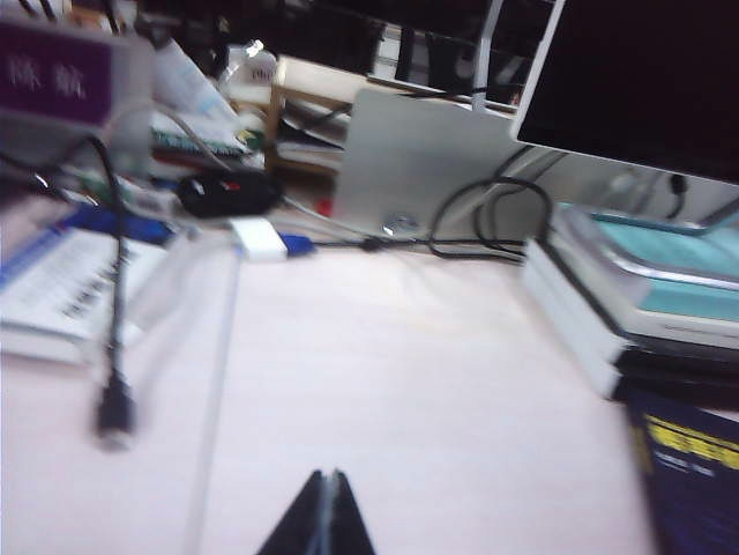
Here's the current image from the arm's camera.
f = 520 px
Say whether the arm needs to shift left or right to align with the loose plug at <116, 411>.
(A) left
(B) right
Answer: (A) left
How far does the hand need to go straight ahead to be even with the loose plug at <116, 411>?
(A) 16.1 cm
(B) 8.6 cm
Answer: (A) 16.1 cm
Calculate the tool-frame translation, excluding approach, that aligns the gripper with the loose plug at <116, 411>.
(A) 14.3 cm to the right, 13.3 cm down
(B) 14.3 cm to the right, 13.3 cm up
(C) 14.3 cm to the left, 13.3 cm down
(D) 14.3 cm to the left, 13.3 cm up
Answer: (C) 14.3 cm to the left, 13.3 cm down
